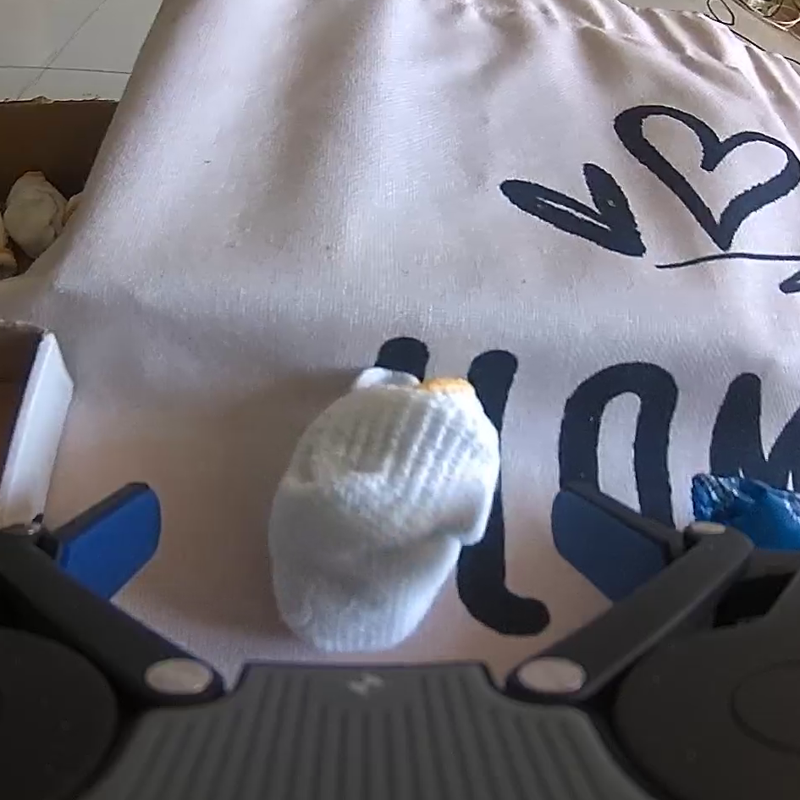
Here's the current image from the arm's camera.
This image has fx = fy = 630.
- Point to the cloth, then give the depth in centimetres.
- (x=350, y=142), 22 centimetres
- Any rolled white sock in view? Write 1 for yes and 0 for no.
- 1
